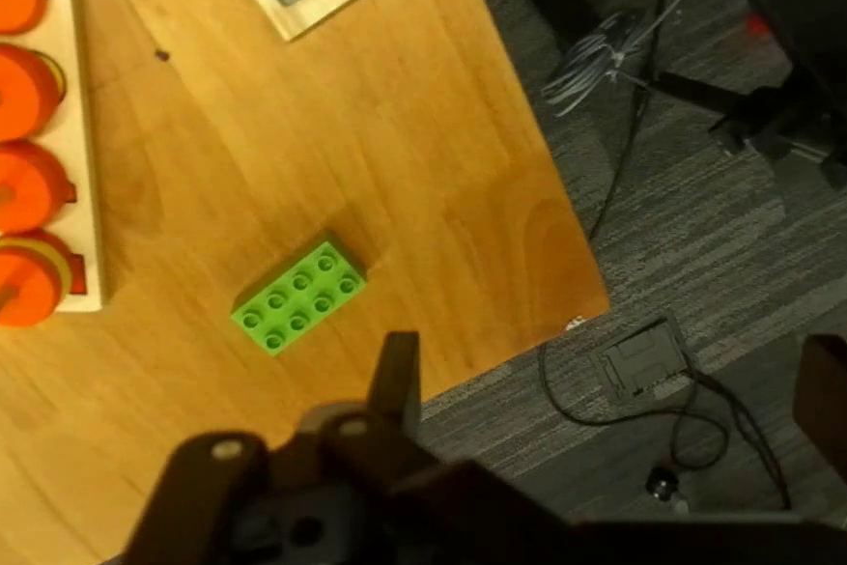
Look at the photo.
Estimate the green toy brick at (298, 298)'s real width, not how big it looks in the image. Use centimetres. 3.3 cm.
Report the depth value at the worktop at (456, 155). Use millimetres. 362 mm.
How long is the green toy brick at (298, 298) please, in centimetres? 6.5 cm.
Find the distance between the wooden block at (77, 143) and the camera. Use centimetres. 31.6 cm.
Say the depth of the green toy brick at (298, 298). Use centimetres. 35.5 cm.
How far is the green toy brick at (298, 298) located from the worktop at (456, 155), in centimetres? 10.7 cm.
